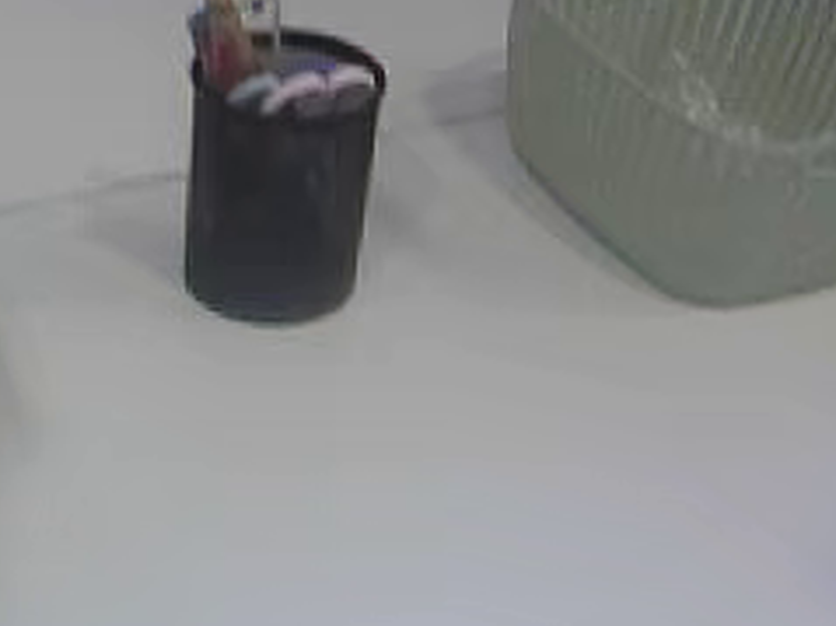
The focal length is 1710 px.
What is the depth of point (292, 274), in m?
0.74
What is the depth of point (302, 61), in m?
0.71
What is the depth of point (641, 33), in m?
0.90
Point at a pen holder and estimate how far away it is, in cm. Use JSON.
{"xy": [274, 190], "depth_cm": 71.2}
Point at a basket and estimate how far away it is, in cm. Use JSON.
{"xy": [687, 71], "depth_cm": 90.0}
